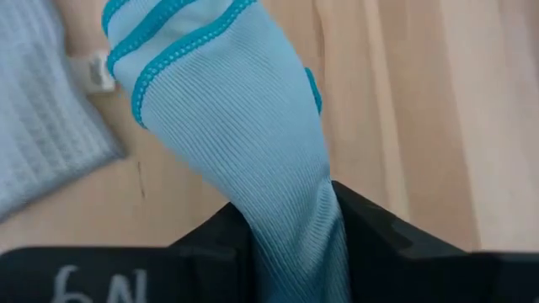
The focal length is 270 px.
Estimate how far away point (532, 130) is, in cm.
19.5
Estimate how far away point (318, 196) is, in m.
0.09
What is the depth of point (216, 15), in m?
0.09
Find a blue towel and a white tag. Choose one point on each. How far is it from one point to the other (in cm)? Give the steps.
Blue towel: pixel (214, 78), depth ≈ 8.2 cm
White tag: pixel (94, 79), depth ≈ 16.7 cm
Offset across the image ≈ 9.4 cm
Depth offset = 16.7 - 8.2 = 8.5 cm
Total distance = √(offset across the image² + depth offset²) = √(9.4² + 8.5²) = 12.7 cm
